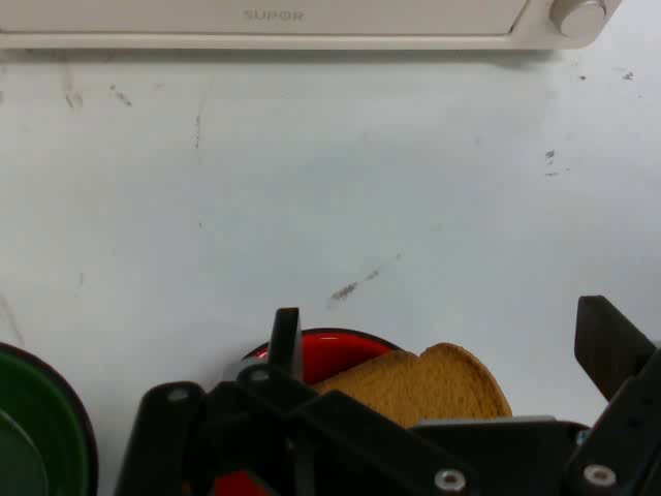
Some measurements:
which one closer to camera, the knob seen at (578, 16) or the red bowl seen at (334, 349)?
The red bowl
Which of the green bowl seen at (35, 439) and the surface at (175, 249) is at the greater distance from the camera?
The surface at (175, 249)
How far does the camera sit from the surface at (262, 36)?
~50.2 centimeters
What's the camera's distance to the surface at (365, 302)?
~45.2 centimeters
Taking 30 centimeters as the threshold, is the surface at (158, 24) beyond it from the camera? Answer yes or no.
Yes
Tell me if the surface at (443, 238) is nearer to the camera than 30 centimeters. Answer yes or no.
No
